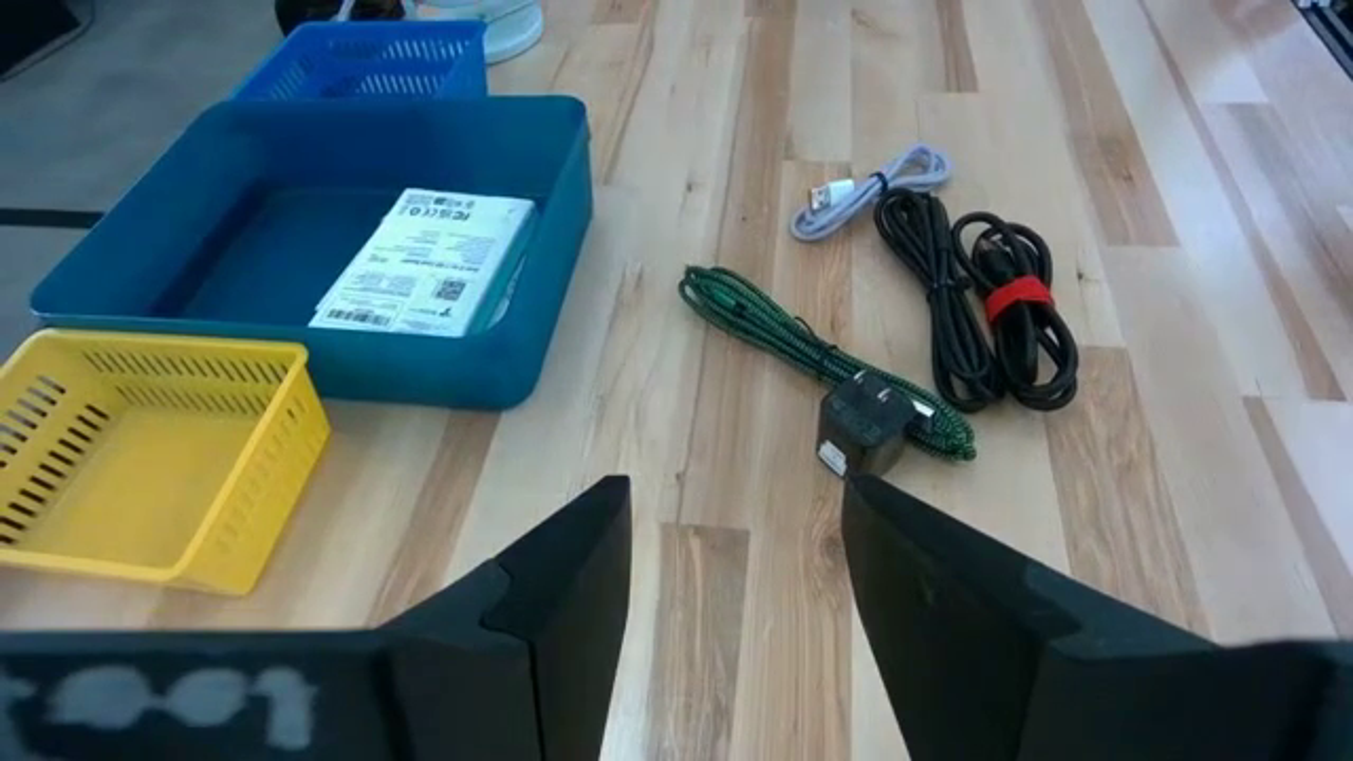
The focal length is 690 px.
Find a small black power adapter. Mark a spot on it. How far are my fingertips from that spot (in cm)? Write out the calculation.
Where the fingertips would meet: pixel (744, 507), depth ≈ 11.0 cm
Small black power adapter: pixel (872, 413), depth ≈ 28.6 cm
Ahead = object depth − fingertip depth = 28.6 − 11.0 = 17.6 cm
Right of the fingertips ≈ 7.0 cm
Down from the fingertips ≈ -0.8 cm
Straight-line distance = √(ahead² + right² + down²) = √(17.6² + 7.0² + (-0.8)²) = 19.0 cm
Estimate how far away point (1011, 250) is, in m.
0.360
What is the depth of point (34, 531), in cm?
32.7
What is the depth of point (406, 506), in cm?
32.4
